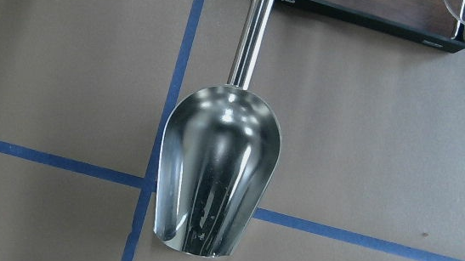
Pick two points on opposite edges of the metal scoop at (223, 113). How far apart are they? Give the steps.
Actual size ≈ 8.2 cm
Edges: (177, 106), (277, 123)
Apparent size = √((277 - 177)² + (123 - 106)²) = 101 px
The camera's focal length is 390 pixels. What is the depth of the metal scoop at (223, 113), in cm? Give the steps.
Distance = focal length × actual size / apparent size = 390 × 8.2 / 101 = 31.7 cm
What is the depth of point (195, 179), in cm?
33.2
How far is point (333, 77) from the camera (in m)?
0.37
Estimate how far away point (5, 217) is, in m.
0.34
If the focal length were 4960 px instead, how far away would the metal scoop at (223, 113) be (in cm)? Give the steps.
Distance = focal length × actual size / apparent size = 4960 × 8.2 / 101 = 402.7 cm
